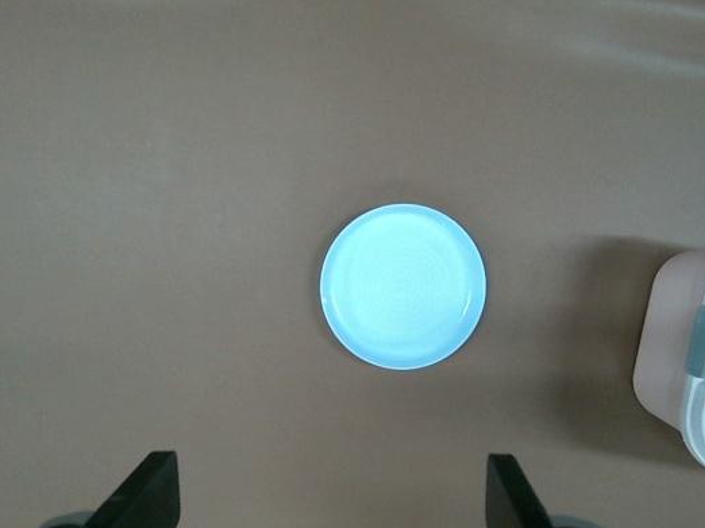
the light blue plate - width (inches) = 7.4
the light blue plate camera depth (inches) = 23.6
